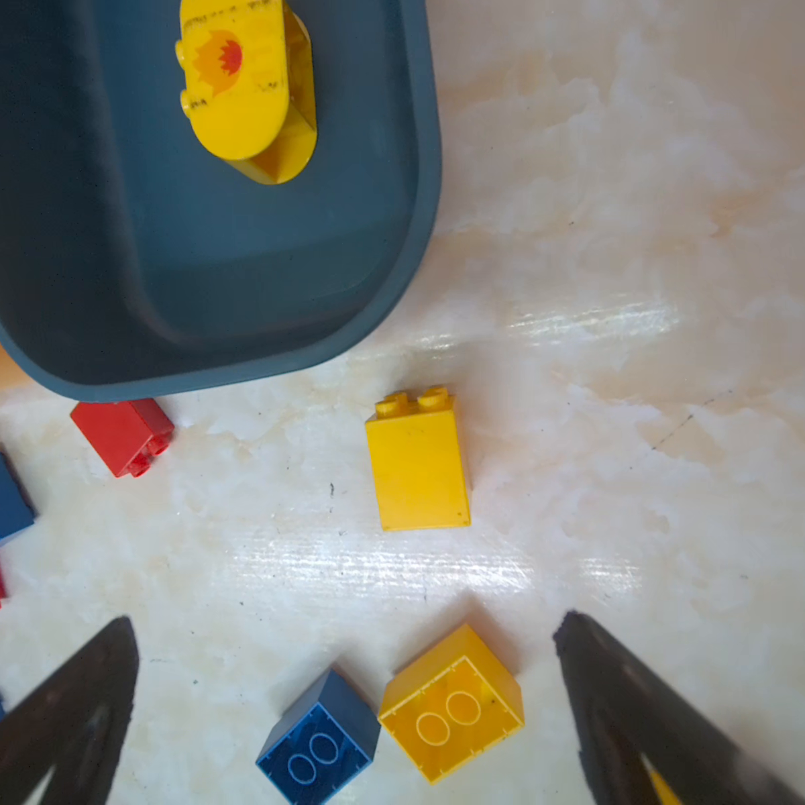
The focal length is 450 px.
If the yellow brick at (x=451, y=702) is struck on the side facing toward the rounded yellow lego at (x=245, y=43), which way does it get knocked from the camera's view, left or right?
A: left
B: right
B
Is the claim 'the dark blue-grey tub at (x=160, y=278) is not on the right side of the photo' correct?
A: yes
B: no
A
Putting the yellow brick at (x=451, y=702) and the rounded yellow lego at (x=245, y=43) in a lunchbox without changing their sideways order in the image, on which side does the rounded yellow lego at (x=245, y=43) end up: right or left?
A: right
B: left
B
